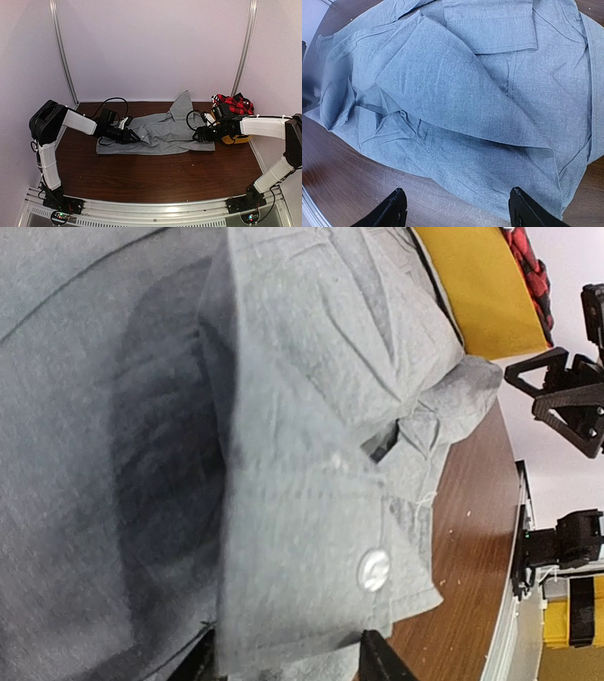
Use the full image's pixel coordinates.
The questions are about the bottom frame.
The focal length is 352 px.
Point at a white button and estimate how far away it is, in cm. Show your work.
Pixel: (373, 570)
Opposite edges: (374, 549), (374, 592)
Apparent size = 592 - 549 = 43 px
Actual size ≈ 1.4 cm
Depth = focal length × actual size / apparent size = 352 × 1.4 / 43 = 11.5 cm
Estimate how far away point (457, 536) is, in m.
0.292
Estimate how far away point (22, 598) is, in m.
0.068
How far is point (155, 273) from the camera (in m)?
0.120
